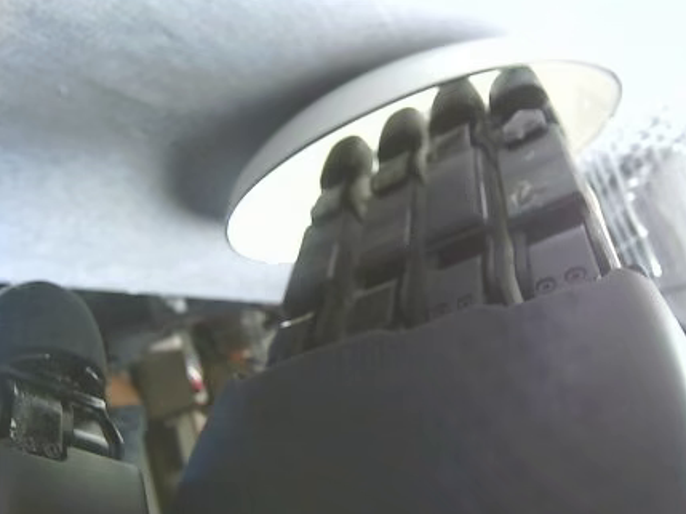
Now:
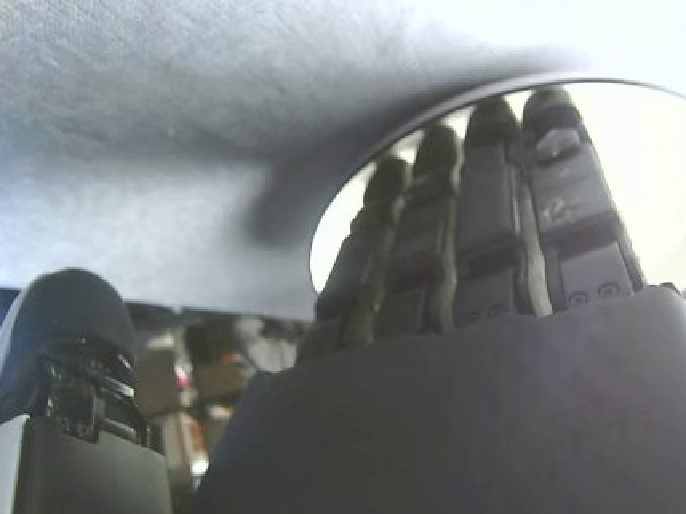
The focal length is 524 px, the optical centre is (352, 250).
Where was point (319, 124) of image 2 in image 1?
[225, 73]
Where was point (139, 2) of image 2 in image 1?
out of view
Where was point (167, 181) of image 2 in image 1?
[81, 149]
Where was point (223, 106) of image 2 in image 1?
[110, 56]
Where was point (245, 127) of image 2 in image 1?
[144, 80]
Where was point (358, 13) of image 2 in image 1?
out of view
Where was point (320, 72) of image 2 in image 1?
[204, 10]
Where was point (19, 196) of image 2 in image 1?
out of view
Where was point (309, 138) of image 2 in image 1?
[220, 90]
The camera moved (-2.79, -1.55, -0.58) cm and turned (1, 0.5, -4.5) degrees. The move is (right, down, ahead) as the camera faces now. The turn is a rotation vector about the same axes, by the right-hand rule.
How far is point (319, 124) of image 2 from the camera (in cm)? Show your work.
In image 1: (225, 73)
Lens distortion: small
Corrected for the turn = (225, 73) rotated by (-1, -0.5, 4.5) degrees = (235, 73)
Parallax in x = 235 − 319 = -84 px
Pixels from centre = 235 − 352 = -117 px
Depth = (focal length × move right − pixels from centre × move ahead) ÷ parallax = (524 × (-2.79) − (-117) × (-0.58)) ÷ (-84) = (-1461.96 − 67.86) ÷ (-84) = -1529.82 ÷ (-84) = 18.2 cm
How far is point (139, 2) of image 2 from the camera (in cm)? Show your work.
In image 1: out of view, so can't triangulate
Estimated depth ≈ 11.3 cm
